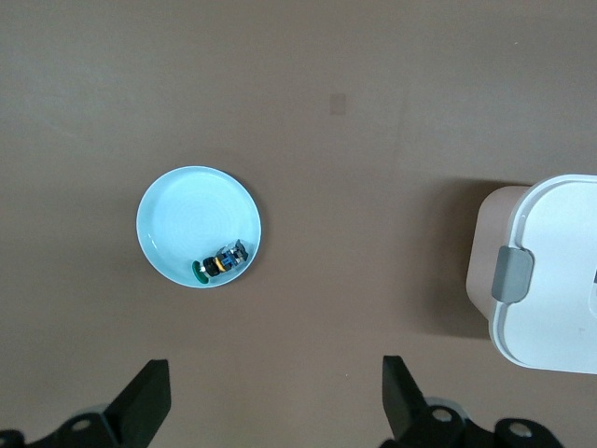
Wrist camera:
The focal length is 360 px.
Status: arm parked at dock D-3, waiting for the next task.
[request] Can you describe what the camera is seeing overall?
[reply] The camera looks down at a plain brownish-grey surface. A small toy figure lies on a light blue plate on the left, and a pale container with a white lid is partly in view on the right. Two black gripper fingers show along the bottom edge.
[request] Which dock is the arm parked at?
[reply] The arm is parked at dock D-3.
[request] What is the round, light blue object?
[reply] It is a plate.
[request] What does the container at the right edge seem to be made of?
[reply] Plastic, by the look of it.
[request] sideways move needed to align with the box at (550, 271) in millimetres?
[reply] It's 293 millimeters right.
